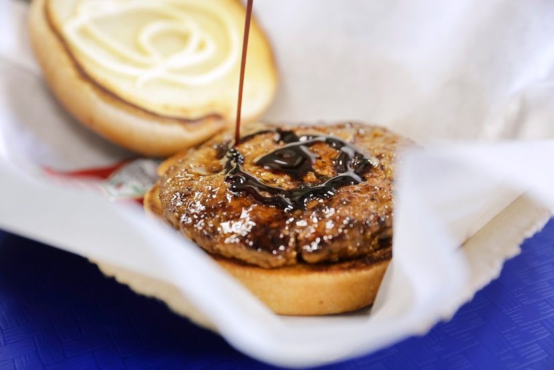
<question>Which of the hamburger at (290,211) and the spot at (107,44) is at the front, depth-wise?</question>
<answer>The hamburger at (290,211)</answer>
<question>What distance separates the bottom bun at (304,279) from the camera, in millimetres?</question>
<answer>294 millimetres</answer>
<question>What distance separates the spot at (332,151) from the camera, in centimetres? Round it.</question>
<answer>34 centimetres</answer>
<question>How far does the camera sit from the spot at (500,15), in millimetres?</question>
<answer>380 millimetres</answer>
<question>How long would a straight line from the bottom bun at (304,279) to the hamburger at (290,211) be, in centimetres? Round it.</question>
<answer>3 centimetres</answer>
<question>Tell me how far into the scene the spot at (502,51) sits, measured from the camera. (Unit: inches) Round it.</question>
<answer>15 inches</answer>
